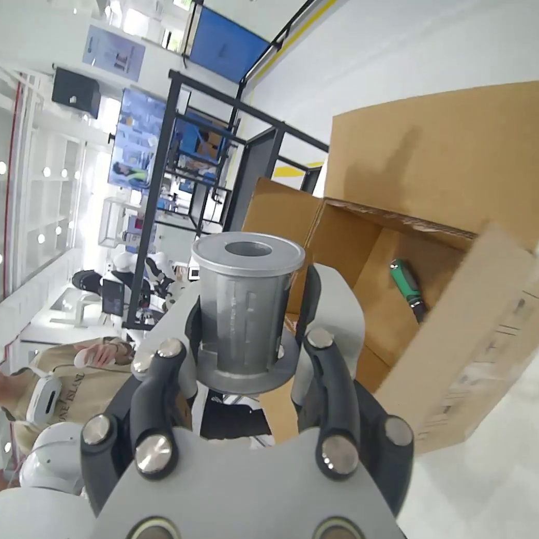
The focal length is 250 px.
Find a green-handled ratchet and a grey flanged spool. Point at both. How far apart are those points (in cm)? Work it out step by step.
Green-handled ratchet: at (400, 272), depth ≈ 41.2 cm
Grey flanged spool: at (246, 272), depth ≈ 9.6 cm
Difference in the image plane ≈ 25.0 cm
Depth difference = 41.2 - 9.6 = 31.6 cm
Total distance = √(difference in the image plane² + depth difference²) = √(25.0² + 31.6²) = 40.3 cm
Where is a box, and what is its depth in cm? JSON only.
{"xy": [494, 300], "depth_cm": 18.5}
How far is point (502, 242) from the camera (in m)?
0.174
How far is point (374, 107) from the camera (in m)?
0.292
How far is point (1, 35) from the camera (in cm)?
246.8
